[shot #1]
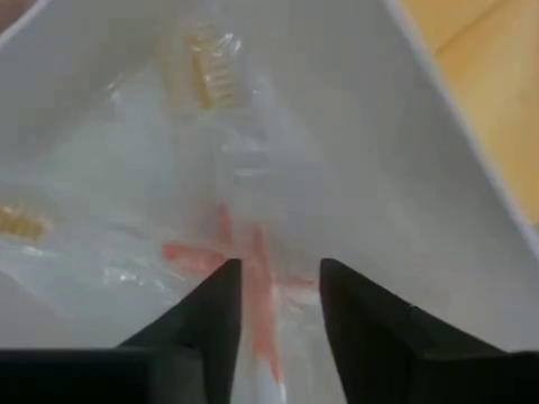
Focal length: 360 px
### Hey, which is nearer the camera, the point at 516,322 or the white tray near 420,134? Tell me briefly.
The white tray near 420,134, by the look of it.

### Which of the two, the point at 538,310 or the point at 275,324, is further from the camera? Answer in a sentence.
The point at 538,310 is the more distant one.

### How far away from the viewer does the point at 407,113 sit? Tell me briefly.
5.9 in from the camera.

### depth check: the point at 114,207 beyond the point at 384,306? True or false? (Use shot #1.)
true

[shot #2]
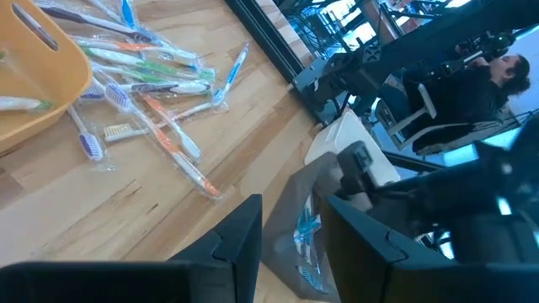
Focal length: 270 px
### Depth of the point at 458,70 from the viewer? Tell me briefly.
70.8 in or so.

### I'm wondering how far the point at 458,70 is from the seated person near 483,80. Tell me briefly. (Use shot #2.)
Best guess: 6.4 in.

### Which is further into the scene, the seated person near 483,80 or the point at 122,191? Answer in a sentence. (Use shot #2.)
It would be the seated person near 483,80.

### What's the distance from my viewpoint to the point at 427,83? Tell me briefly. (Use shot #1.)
About 5.9 in.

